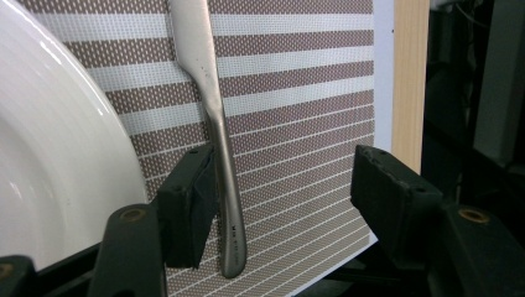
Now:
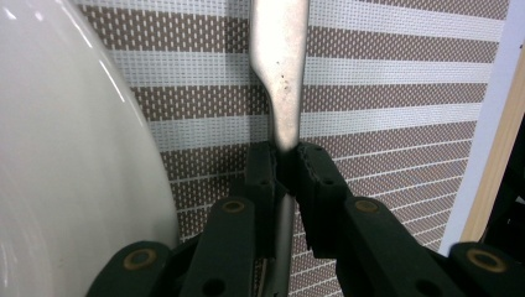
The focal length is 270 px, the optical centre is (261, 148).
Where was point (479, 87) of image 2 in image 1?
[367, 63]
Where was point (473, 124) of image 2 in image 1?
[371, 92]
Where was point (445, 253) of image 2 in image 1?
hidden
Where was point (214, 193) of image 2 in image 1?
[173, 163]
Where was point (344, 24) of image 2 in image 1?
[246, 31]
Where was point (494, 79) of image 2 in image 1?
[378, 57]
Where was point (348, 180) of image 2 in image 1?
[276, 144]
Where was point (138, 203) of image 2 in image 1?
[113, 155]
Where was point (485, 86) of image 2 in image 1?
[372, 62]
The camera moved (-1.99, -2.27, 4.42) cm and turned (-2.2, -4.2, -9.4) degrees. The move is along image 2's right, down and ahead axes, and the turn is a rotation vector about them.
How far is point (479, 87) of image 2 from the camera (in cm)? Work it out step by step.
In image 1: (367, 63)
Lens distortion: small
Without the rotation = (367, 63) rotated by (2.2, 4.2, 9.4) degrees = (406, 69)
Parallax in x = 406 − 479 = -73 px
Pixels from centre = 406 − 261 = 145 px
Depth = (focal length × move right − pixels from centre × move ahead) ÷ parallax = (270 × (-1.99) − 145 × 4.42) ÷ (-73) = (-537.3 − 640.9) ÷ (-73) = -1178.2 ÷ (-73) = 16.1 cm
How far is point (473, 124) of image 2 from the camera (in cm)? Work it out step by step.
In image 1: (371, 92)
Lens distortion: small
Without the rotation = (371, 92) rotated by (2.2, 4.2, 9.4) degrees = (405, 100)
Parallax in x = 405 − 473 = -68 px
Pixels from centre = 405 − 261 = 144 px
Depth = (focal length × move right − pixels from centre × move ahead) ÷ parallax = (270 × (-1.99) − 144 × 4.42) ÷ (-68) = (-537.3 − 636.48) ÷ (-68) = -1173.78 ÷ (-68) = 17.3 cm
